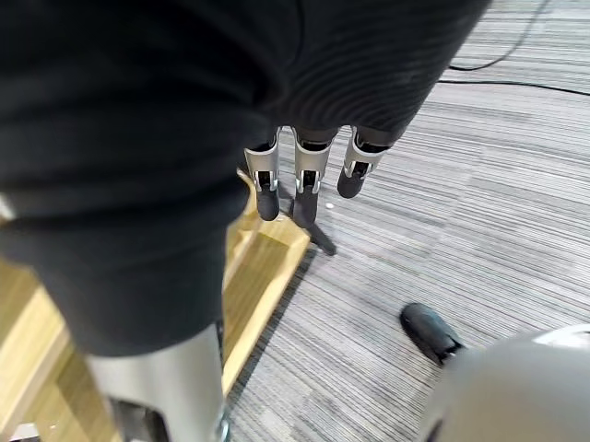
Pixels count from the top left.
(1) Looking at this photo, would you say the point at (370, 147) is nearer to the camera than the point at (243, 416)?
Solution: Yes.
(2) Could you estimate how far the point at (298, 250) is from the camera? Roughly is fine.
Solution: Maybe 0.58 m.
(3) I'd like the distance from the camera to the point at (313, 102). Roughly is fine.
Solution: I'd estimate 0.06 m.
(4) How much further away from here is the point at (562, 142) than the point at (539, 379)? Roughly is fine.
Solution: Roughly 0.40 m.
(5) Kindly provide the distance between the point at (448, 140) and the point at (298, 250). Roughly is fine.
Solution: Around 0.42 m.
